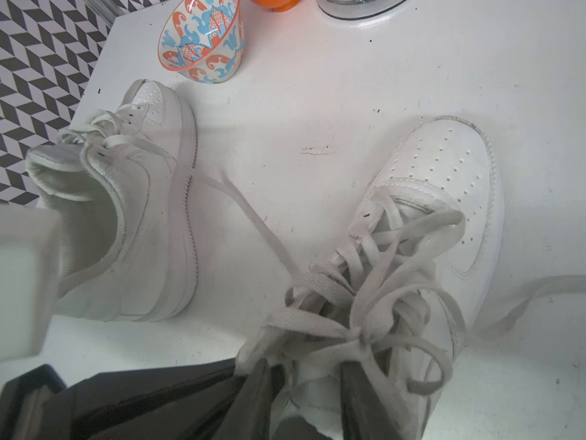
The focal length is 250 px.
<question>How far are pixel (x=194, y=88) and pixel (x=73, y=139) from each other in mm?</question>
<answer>The segment joining pixel (x=194, y=88) and pixel (x=73, y=139) has a length of 174mm.</answer>
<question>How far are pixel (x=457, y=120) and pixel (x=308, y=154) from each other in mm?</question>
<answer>The segment joining pixel (x=457, y=120) and pixel (x=308, y=154) has a length of 124mm.</answer>
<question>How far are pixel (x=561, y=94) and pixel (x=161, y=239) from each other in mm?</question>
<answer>The segment joining pixel (x=561, y=94) and pixel (x=161, y=239) has a length of 346mm.</answer>
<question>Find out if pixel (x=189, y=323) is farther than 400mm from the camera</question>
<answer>No.</answer>
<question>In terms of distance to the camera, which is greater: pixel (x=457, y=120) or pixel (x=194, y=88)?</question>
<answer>Of the pair pixel (x=457, y=120) and pixel (x=194, y=88), the one farther out is pixel (x=194, y=88).</answer>
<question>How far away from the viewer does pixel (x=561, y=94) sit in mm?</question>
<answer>The distance between the lens and pixel (x=561, y=94) is 196mm.</answer>
